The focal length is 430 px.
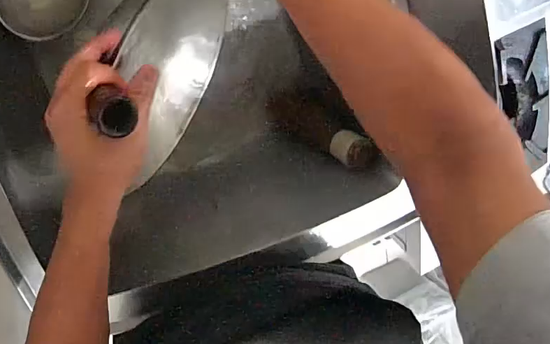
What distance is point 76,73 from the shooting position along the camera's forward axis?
13.10 inches

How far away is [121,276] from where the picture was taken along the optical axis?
74.3 centimetres

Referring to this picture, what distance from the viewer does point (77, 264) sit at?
348mm

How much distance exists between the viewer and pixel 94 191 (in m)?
0.34

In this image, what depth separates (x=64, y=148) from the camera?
1.095ft

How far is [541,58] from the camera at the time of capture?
67.0cm
